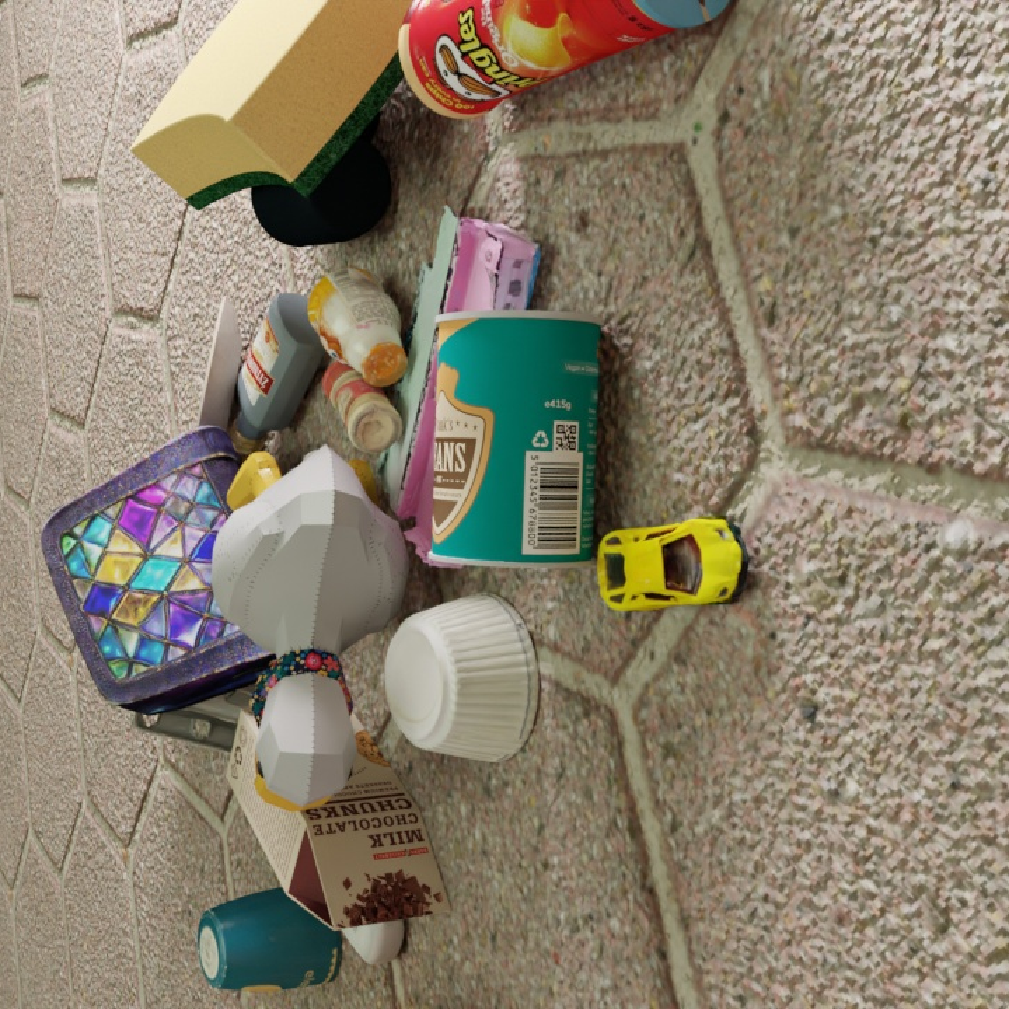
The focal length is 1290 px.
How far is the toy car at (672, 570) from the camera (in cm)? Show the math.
Endpoints: (596, 571), (748, 557)
Real span ≈ 8.3 cm
Span in pixels = √((748 − 596)² + (571 − 557)²) = 153 px
Distance = focal length × real span / span in pixels = 1290 × 8.3 / 153 = 70.0 cm
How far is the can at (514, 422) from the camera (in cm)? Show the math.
Endpoints: (519, 310), (510, 565)
Real span ≈ 15.2 cm
Span in pixels = √((519 − 510)² + (565 − 310)²) = 255 px
Distance = focal length × real span / span in pixels = 1290 × 15.2 / 255 = 76.9 cm
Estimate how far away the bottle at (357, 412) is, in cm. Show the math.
Endpoints: (329, 362), (388, 447)
Real span ≈ 7.9 cm
Span in pixels = √((388 − 329)² + (447 − 362)²) = 103 px
Distance = focal length × real span / span in pixels = 1290 × 7.9 / 103 = 98.9 cm
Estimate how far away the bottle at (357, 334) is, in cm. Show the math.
Endpoints: (327, 275), (392, 385)
Real span ≈ 9.7 cm
Span in pixels = √((392 − 327)² + (385 − 275)²) = 128 px
Distance = focal length × real span / span in pixels = 1290 × 9.7 / 128 = 97.8 cm
